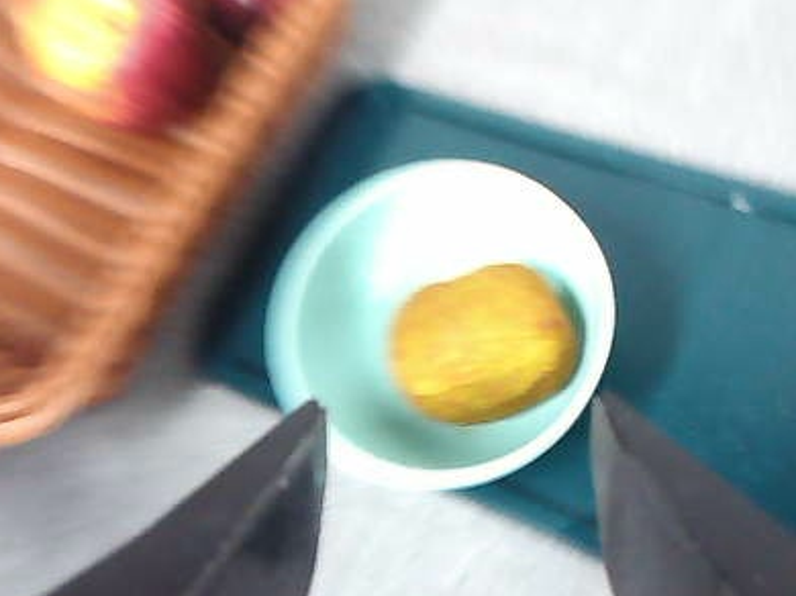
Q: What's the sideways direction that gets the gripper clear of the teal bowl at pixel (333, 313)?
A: right
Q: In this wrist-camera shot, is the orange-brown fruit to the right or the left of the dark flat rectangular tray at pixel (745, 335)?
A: left
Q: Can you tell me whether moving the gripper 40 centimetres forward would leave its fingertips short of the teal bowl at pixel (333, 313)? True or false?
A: false
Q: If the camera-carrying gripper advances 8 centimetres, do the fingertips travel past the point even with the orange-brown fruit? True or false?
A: false
